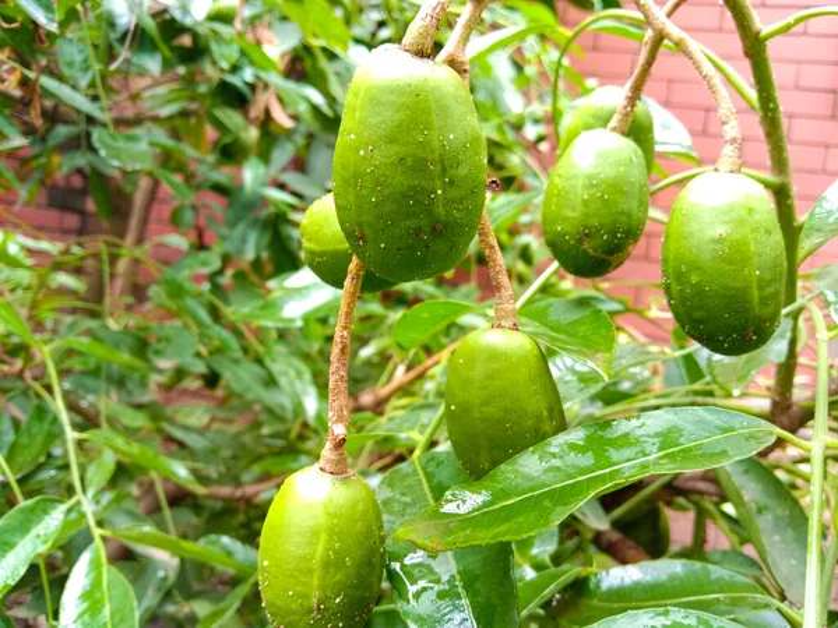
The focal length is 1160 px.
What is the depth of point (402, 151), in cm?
30.5
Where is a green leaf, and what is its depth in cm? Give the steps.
Location: (584, 472)
Endpoints: (397, 536), (766, 422)
Apparent size = sqrt((766 - 397)**2 + (536 - 422)**2) = 386 px
Physical size ~ 11.4 cm
Distance = focal length * physical size / apparent size = 1160 * 11.4 / 386 = 34.3 cm
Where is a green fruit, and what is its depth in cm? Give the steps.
Location: (409, 165)
Endpoints: (398, 48), (412, 279)
Apparent size = sqrt((412 - 398)**2 + (279 - 48)**2) = 231 px
Physical size ~ 6.2 cm
Distance = focal length * physical size / apparent size = 1160 * 6.2 / 231 = 31.1 cm
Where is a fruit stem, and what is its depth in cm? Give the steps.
Location: (340, 378)
Endpoints: (331, 473), (354, 256)
Apparent size = sqrt((354 - 331)**2 + (473 - 256)**2) = 218 px
Physical size ~ 6.7 cm
Distance = focal length * physical size / apparent size = 1160 * 6.7 / 218 = 35.7 cm
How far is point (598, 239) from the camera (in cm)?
38.2
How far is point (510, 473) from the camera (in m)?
0.342
